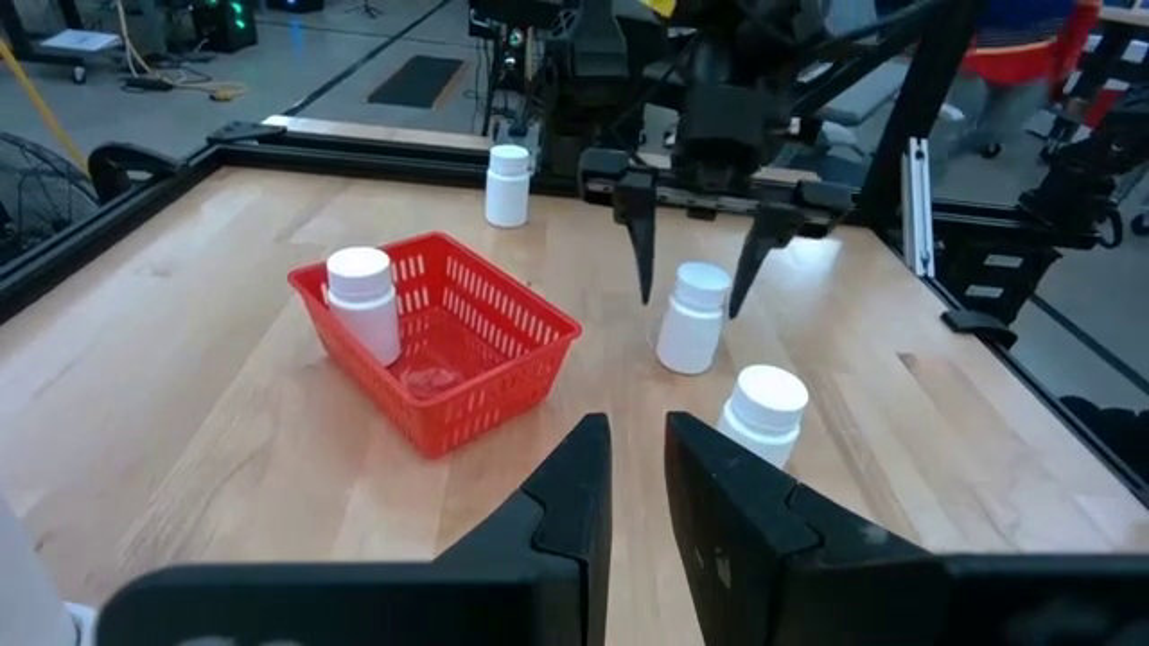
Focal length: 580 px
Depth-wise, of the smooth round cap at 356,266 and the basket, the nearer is the smooth round cap.
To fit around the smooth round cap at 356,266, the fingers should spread 3.5 cm.
